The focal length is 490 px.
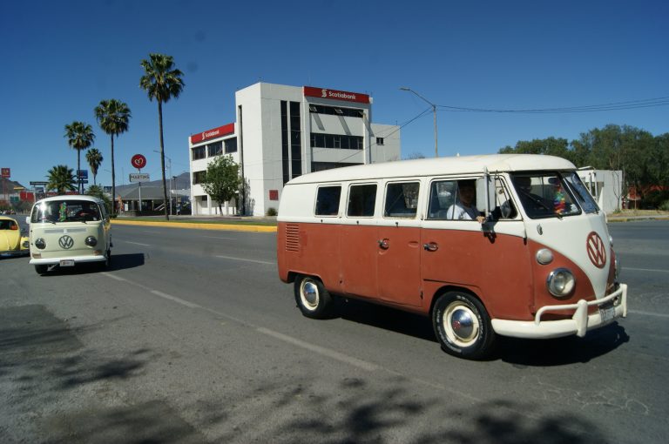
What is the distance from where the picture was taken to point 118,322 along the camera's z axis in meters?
7.46

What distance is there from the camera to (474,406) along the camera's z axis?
414 centimetres

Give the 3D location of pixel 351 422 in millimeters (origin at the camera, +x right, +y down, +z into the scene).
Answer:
(137, 1624, 3932)

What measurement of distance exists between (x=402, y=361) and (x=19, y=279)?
11.1 meters

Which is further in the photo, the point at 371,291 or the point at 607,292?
the point at 371,291

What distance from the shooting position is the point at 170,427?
394 centimetres

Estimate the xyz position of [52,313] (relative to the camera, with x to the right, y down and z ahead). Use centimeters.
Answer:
(-476, 155, 821)

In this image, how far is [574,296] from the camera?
15.3ft

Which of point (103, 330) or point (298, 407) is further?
point (103, 330)

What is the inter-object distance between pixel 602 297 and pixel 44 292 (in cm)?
1045

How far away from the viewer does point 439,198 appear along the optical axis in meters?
5.41

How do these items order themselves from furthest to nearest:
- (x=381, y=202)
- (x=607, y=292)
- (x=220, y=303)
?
(x=220, y=303) > (x=381, y=202) > (x=607, y=292)

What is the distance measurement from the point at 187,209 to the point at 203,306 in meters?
72.8

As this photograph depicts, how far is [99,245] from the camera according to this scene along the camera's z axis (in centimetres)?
1284

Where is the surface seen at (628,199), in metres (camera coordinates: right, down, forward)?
(32.32, -2.44, 53.44)

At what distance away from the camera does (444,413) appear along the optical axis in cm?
402

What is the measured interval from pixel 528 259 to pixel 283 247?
4.02m

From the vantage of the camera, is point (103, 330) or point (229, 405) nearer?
point (229, 405)

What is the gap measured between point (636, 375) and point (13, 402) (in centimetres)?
590

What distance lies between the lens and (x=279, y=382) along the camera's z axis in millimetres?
4805

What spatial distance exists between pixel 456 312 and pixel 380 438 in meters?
1.97

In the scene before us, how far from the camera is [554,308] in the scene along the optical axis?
4.54m

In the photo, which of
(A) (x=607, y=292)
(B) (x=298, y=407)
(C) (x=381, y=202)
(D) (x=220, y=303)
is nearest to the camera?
(B) (x=298, y=407)
